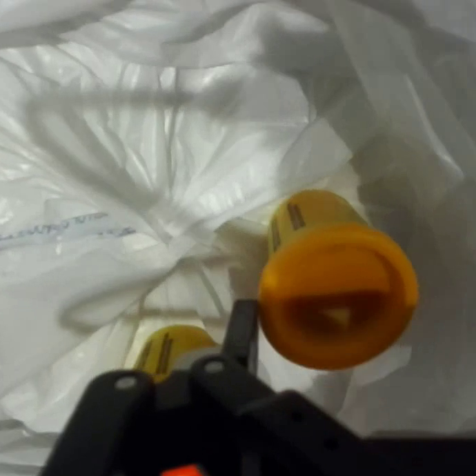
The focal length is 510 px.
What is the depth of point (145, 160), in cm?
17.7
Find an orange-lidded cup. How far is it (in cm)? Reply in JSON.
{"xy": [339, 297], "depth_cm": 15.6}
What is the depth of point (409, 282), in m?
0.152
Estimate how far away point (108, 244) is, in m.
0.190
